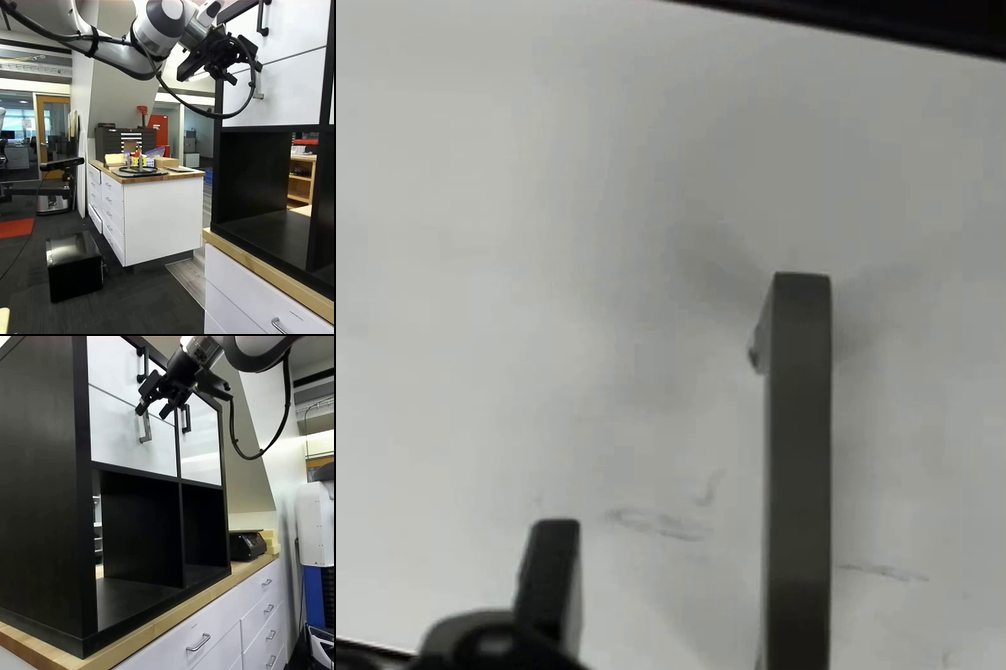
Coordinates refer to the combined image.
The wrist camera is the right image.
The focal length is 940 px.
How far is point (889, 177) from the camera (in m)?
0.22
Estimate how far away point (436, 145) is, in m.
0.22
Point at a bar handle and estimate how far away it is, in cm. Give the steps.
Position in the image: (799, 508)
Edge pixels: (765, 506), (830, 506)
Apparent size = 830 − 765 = 65 px
Real size ≈ 1.2 cm
Depth = focal length × real size ÷ apparent size = 940 × 1.2 ÷ 65 = 17.4 cm
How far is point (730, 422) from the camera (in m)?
0.21
